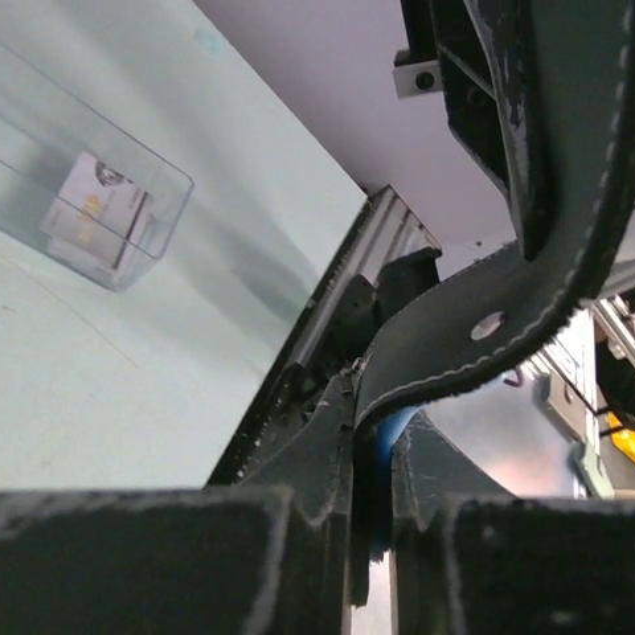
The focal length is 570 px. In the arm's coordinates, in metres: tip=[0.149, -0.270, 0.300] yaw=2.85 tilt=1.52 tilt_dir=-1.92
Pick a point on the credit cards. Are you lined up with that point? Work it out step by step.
Credit cards: at (99, 212)
Where the gripper would land if lowered straight down: (10, 571)
Offset right in the image ≈ -0.030 m, ignoring height (the point only appears right of the landing spot because of the viewpoint)
Offset up in the image ≈ 0.251 m
Image right, in the arm's axes = (cos(yaw), sin(yaw)) = (cos(2.85), sin(2.85)) = (-0.958, 0.287)
Image up, in the arm's axes = (-sin(yaw), cos(yaw)) = (-0.287, -0.958)
Move = offset right * image right + offset up * image up = -0.030 * (-0.958, 0.287) + 0.251 * (-0.287, -0.958) = (-0.043, -0.249) m
Goal = tip + move = (0.149, -0.270) + (-0.043, -0.249) = (0.106, -0.519) m
Length of the move = sqrt((-0.043)^2 + (-0.249)^2) = 0.253 m
Lined up (within 0.02 m)? 0.253 >= 0.02, so no
